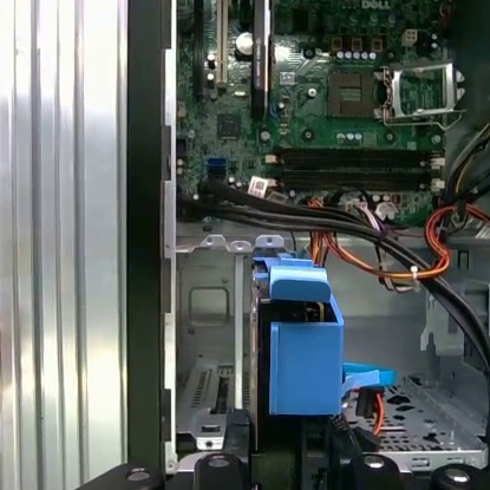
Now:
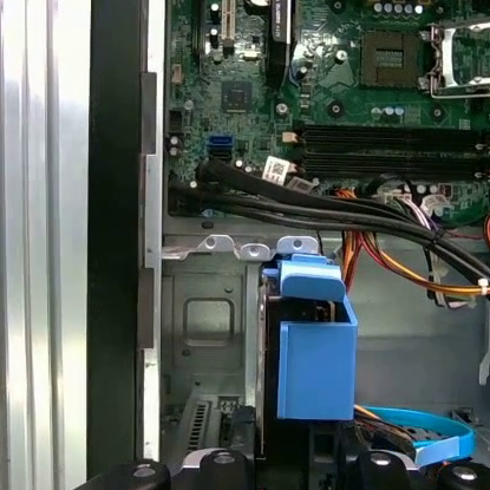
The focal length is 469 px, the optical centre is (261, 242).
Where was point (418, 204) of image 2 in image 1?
[373, 210]
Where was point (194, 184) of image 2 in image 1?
[196, 197]
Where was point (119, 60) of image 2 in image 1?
[148, 115]
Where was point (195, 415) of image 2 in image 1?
[198, 380]
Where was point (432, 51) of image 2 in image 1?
[384, 88]
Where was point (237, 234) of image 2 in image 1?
[230, 235]
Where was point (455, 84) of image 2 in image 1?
[402, 114]
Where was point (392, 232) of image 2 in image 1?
[349, 232]
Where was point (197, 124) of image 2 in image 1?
[198, 149]
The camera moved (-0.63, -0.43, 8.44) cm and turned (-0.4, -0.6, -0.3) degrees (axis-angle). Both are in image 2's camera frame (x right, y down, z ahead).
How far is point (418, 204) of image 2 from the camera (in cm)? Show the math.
In image 1: (373, 210)
Lens distortion: small
With the camera's turn undone = (373, 210) rotated by (0.4, 0.6, 0.3) degrees = (378, 207)
Shift in x = 378 − 418 = -40 px
Pixels from centre = 378 − 261 = 117 px
Depth = (focal length × move right − pixels from centre × move ahead) / shift = (469 × (-0.63) − 117 × 8.44) / (-40) = (-295.47 − 987.48) / (-40) = -1282.95 / (-40) = 32.1 cm
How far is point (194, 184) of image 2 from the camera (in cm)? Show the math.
In image 1: (196, 197)
Lens distortion: small
With the camera's turn undone = (196, 197) rotated by (0.4, 0.6, 0.3) degrees = (201, 193)
Shift in y = 193 − 184 = 9 px, too small to triangulate
Depth by eye ≈ 32.3 cm
